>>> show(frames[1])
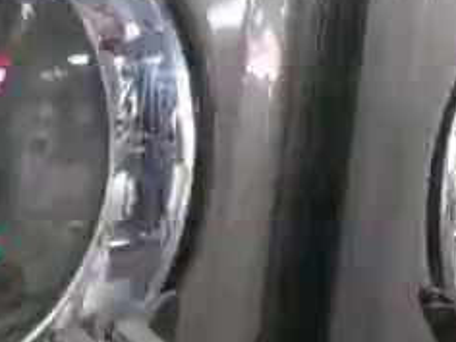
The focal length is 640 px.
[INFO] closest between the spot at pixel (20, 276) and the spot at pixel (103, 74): the spot at pixel (103, 74)
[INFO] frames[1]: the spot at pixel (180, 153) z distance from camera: 20.7 inches
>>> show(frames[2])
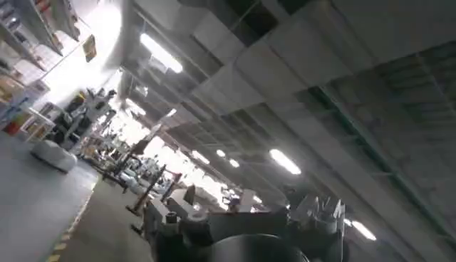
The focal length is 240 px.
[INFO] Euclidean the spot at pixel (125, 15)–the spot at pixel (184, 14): 77.2 inches
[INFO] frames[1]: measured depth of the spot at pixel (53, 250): 23.0 inches
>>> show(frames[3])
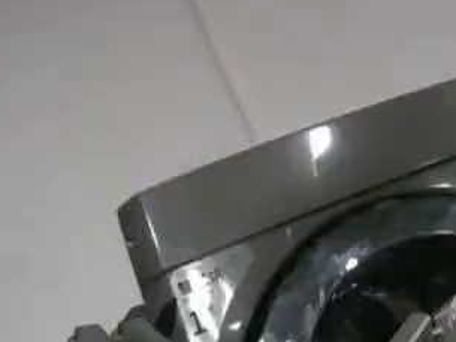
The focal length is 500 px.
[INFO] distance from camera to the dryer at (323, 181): 29.2 inches
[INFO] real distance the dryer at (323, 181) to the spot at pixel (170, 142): 39.2 inches
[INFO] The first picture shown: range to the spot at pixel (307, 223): 23.4 inches
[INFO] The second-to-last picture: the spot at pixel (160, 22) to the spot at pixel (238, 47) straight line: 88.3 inches
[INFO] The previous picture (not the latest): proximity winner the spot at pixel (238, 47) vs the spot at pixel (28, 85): the spot at pixel (28, 85)
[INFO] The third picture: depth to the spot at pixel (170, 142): 65.8 inches
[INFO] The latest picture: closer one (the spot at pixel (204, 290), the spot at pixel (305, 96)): the spot at pixel (204, 290)
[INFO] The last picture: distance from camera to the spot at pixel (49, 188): 63.1 inches
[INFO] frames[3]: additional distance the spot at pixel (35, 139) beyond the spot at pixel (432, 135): 36.8 inches
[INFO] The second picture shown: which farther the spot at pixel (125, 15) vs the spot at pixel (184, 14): the spot at pixel (125, 15)
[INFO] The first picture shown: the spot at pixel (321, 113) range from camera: 23.1 inches
